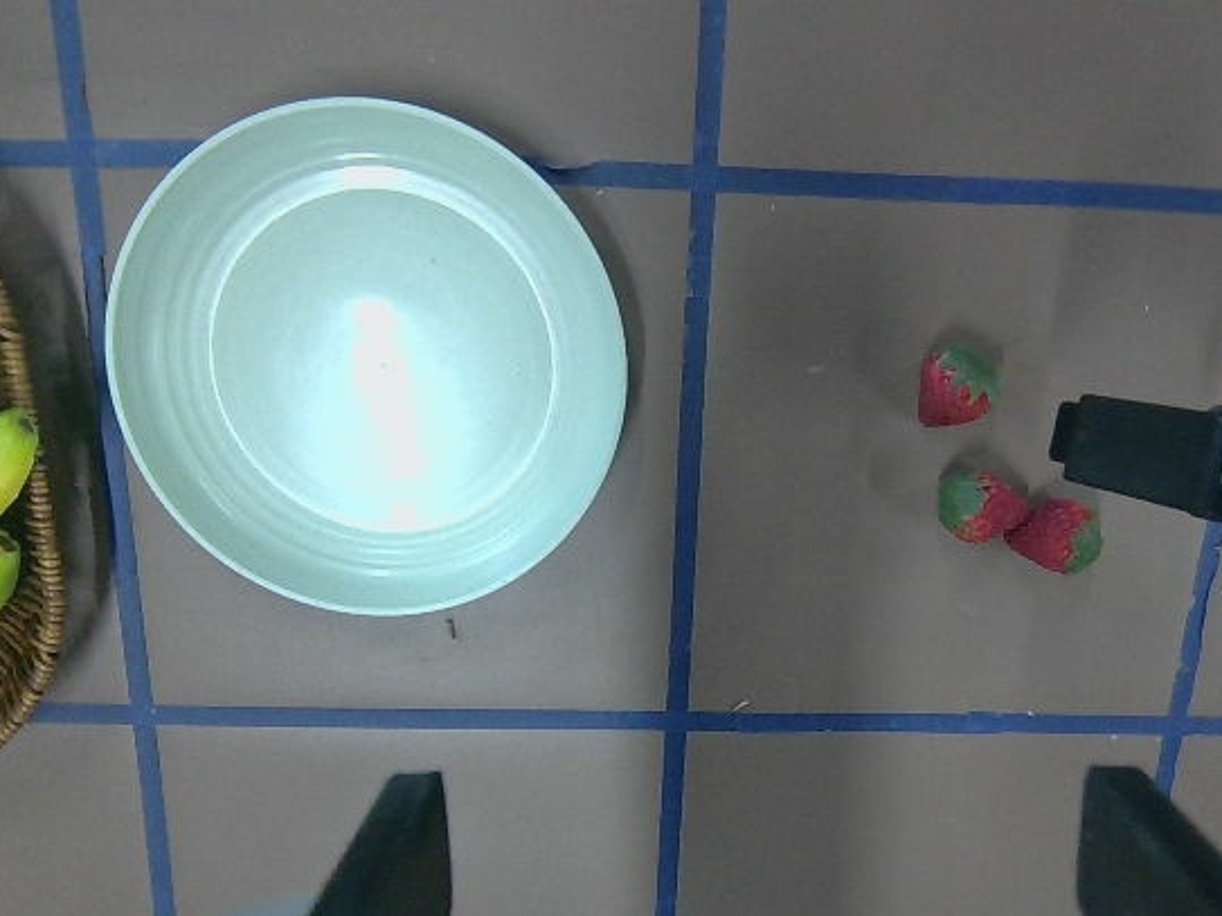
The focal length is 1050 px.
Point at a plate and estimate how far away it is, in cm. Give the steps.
Pixel: (370, 370)
Edge pixels: (106, 356), (624, 356)
Size in the image = 624 - 106 = 518 px
Actual size ≈ 19.5 cm
Depth = focal length * actual size / size in the image = 1050 * 19.5 / 518 = 39.5 cm
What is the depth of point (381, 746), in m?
0.477
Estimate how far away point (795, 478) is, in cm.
45.1
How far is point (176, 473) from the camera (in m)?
0.414
